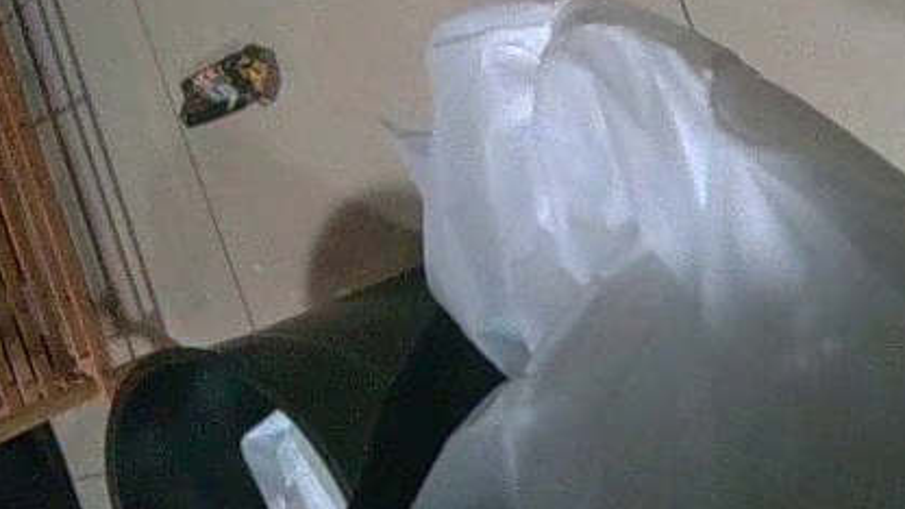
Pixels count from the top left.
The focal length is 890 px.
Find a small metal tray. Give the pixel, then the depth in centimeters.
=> Can't see any small metal tray.
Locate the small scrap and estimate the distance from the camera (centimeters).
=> (227, 79), 83.2 cm
